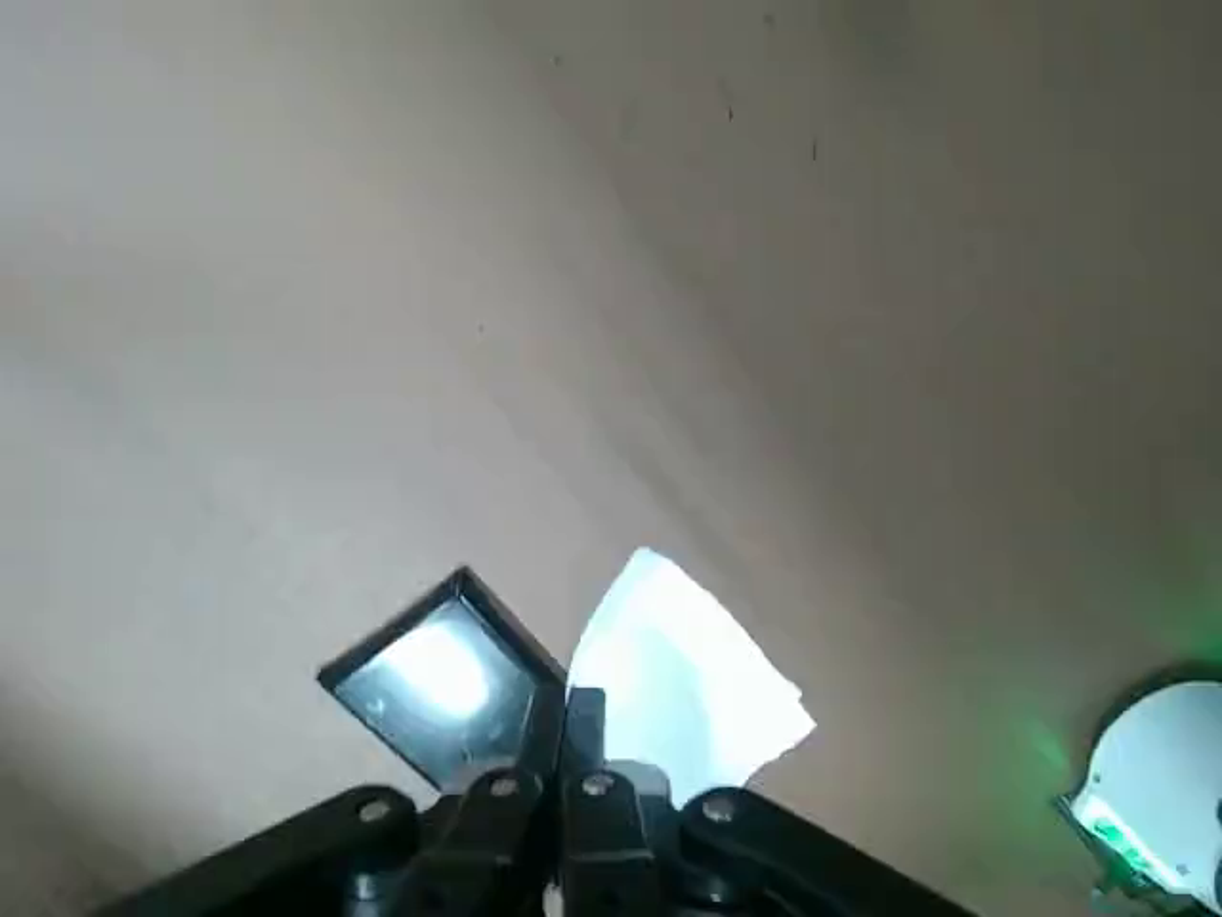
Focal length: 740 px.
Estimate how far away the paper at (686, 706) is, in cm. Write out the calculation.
Real size ≈ 5.5 cm
Edge pixels: (597, 606), (749, 776)
Size in pixels = √((749 − 597)² + (776 − 606)²) = 228 px
Depth = focal length × real size ÷ size in pixels = 740 × 5.5 ÷ 228 = 17.9 cm
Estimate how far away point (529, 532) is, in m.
0.498
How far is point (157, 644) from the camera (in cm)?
49.9
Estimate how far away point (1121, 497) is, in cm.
53.4
